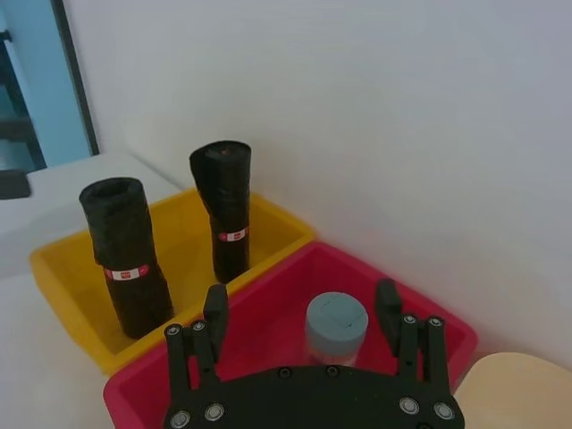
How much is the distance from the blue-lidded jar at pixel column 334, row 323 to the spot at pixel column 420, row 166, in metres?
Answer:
0.146 meters
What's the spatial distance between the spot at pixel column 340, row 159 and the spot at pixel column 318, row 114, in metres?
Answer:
0.049 meters
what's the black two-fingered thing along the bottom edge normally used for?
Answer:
It's a gripper, used for grasping and picking up objects.
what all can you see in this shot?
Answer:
yellow bin, red bin, two black tube-like items, blue-topped container, black gripper, round beige item
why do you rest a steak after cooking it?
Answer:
Resting lets the juices settle back into the meat so less runs out when you cut it.
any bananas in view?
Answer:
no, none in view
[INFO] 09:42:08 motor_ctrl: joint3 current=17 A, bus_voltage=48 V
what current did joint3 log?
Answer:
Joint3 logged a current of 17 A.
